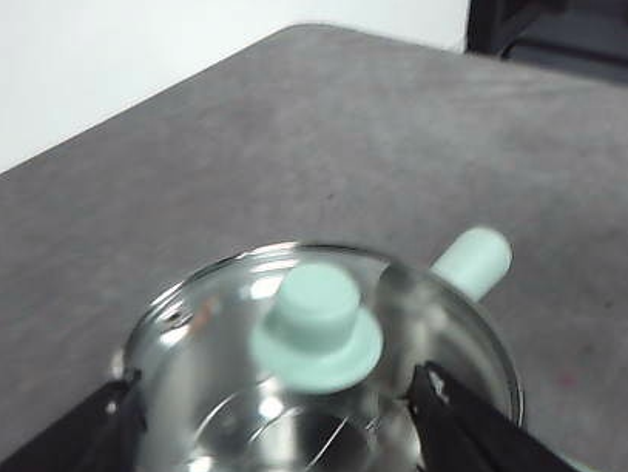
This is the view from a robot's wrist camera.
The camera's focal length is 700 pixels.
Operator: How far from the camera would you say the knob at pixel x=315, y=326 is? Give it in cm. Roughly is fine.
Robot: approximately 25cm
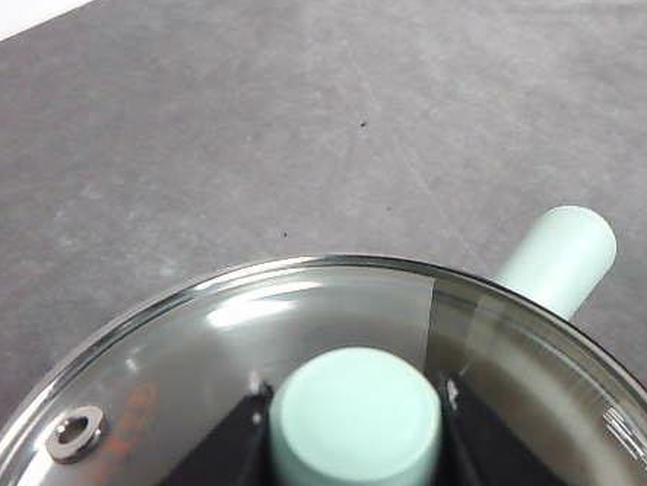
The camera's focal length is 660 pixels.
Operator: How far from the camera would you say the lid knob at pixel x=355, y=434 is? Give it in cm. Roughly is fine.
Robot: approximately 11cm
